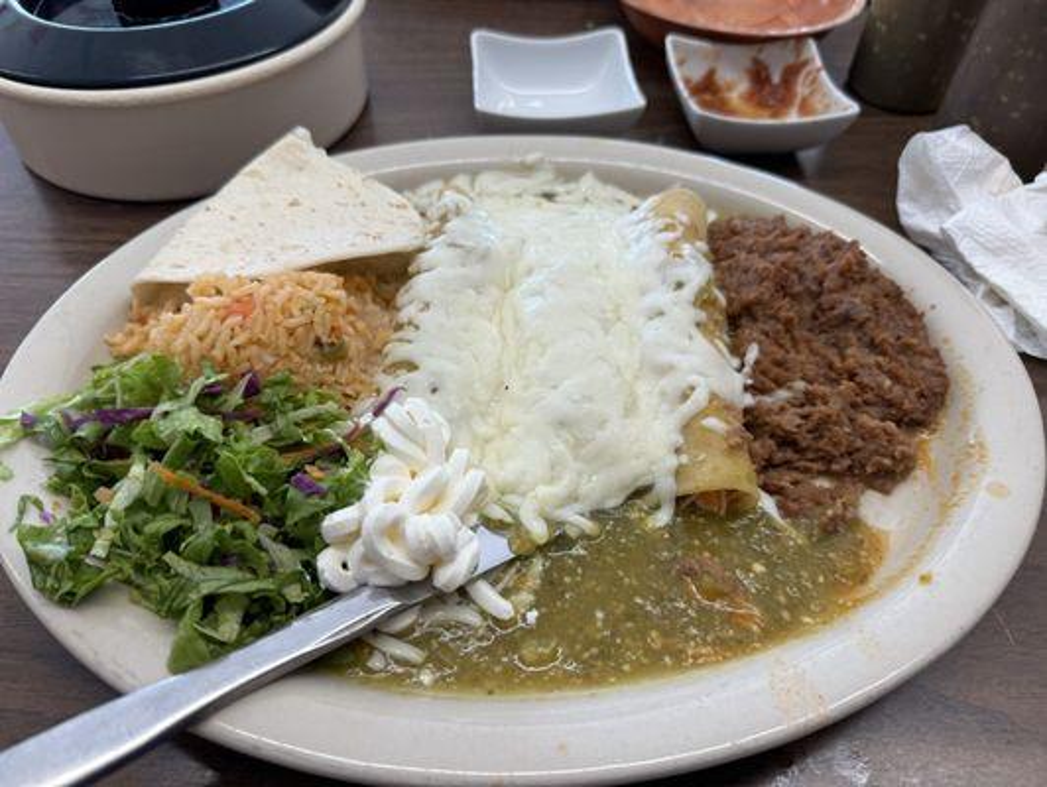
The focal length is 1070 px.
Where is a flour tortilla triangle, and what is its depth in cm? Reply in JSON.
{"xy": [284, 221], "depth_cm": 35.0}
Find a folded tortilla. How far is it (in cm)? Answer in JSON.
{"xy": [719, 422], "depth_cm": 31.6}
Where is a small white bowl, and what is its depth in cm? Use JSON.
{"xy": [735, 73], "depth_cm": 46.3}
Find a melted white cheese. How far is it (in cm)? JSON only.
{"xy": [555, 343], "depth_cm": 32.4}
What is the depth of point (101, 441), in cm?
29.3
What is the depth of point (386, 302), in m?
0.361
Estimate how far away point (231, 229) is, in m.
0.344
